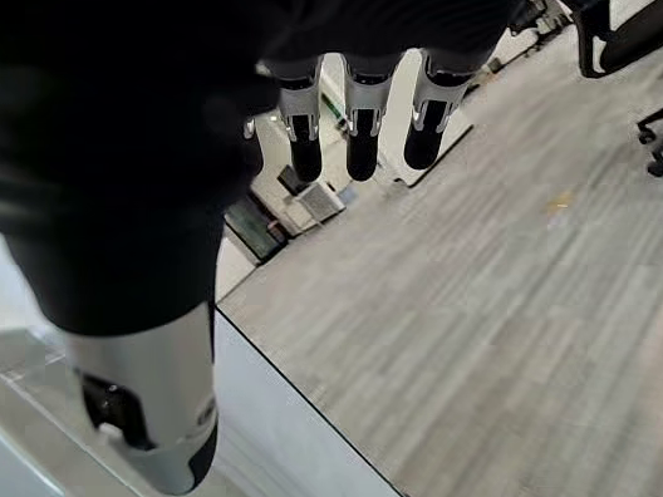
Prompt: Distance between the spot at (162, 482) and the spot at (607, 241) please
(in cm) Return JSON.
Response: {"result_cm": 142.7}

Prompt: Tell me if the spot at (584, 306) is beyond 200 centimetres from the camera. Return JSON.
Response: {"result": false}

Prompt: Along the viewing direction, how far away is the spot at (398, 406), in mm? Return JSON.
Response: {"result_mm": 1256}

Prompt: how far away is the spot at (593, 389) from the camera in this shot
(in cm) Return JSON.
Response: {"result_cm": 85.5}

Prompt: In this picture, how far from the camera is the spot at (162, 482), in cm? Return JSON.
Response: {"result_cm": 8.6}

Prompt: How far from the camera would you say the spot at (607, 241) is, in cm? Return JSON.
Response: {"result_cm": 121.3}

